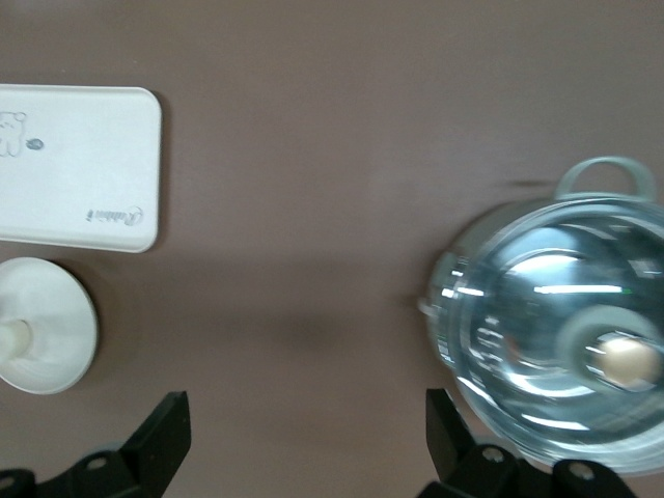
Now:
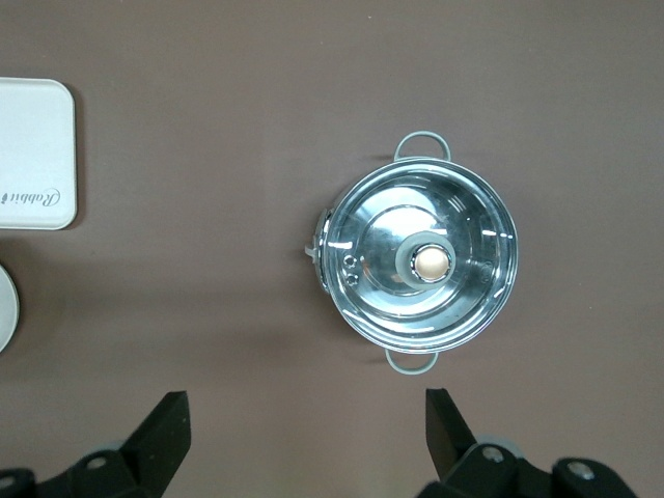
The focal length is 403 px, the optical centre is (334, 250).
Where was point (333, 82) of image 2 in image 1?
[465, 85]
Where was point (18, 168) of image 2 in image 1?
[104, 184]
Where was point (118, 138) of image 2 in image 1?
[205, 152]
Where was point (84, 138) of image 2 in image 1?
[170, 152]
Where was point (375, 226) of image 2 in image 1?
[512, 276]
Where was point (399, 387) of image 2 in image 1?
hidden
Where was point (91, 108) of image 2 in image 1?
[179, 118]
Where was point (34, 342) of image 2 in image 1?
[111, 370]
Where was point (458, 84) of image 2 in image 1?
[646, 84]
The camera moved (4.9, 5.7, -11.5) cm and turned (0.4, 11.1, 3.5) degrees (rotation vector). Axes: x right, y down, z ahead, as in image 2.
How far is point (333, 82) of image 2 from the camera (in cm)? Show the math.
Same point in image 1: (465, 85)
Lens distortion: small
With the camera's turn undone = (465, 85) rotated by (-0.4, -11.1, -3.5) degrees = (373, 90)
Parallax in x = 373 - 333 = 40 px
Pixels from centre = 373 - 334 = 39 px
Depth = (focal length * move right - pixels from centre * move ahead) / parallax = (403 * 4.9 - 39 * (-11.5)) / 40 = (1974.7 - (-448.5)) / 40 = 2423.2 / 40 = 60.6 cm
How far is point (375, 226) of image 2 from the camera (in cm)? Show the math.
Same point in image 1: (512, 276)
Lens distortion: small
With the camera's turn undone = (512, 276) rotated by (-0.4, -11.1, -3.5) degrees = (426, 269)
Parallax in x = 426 - 375 = 51 px
Pixels from centre = 426 - 334 = 92 px
Depth = (focal length * move right - pixels from centre * move ahead) / parallax = (403 * 4.9 - 92 * (-11.5)) / 51 = (1974.7 - (-1058)) / 51 = 3032.7 / 51 = 59.5 cm
